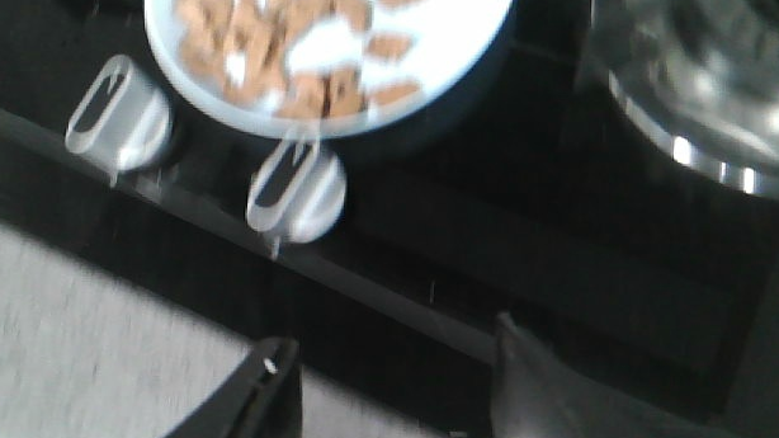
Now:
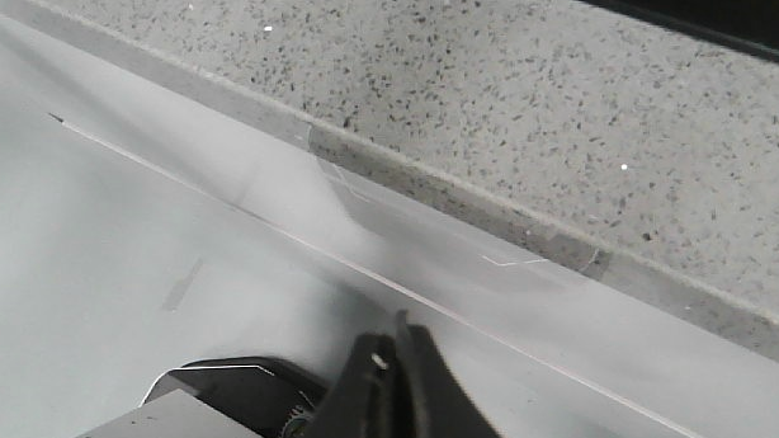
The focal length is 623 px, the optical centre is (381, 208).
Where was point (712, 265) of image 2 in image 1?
out of view
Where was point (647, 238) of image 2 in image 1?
out of view
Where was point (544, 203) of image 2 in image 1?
out of view
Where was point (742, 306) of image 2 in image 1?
out of view
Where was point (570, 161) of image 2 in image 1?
out of view
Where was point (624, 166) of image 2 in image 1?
out of view
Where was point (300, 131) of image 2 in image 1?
out of view
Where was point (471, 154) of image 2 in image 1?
out of view
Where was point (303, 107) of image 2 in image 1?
out of view
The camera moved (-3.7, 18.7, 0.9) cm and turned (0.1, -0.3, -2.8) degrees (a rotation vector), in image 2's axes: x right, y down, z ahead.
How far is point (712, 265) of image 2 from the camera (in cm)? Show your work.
Same point in image 1: out of view, so can't triangulate
Estimated depth: about 19.6 cm
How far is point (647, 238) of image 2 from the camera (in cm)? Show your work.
Same point in image 1: out of view, so can't triangulate
Estimated depth: about 20.3 cm
